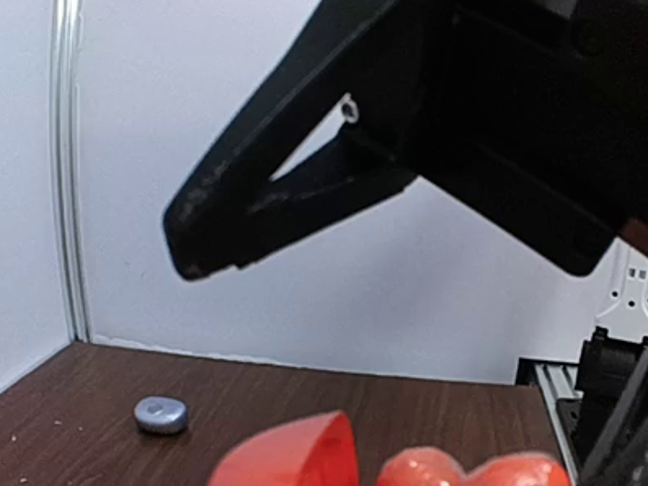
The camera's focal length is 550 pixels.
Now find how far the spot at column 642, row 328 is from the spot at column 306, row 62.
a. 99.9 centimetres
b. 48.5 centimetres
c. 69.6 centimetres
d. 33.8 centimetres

b.

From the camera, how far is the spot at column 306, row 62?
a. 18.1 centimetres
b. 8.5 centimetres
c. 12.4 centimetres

b.

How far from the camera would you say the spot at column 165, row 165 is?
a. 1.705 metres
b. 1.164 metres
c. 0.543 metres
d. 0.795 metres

d.

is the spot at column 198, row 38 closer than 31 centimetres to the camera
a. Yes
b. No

b.

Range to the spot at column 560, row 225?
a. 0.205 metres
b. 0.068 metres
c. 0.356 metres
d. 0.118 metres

d.

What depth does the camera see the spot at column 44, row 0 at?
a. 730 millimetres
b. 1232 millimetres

a.

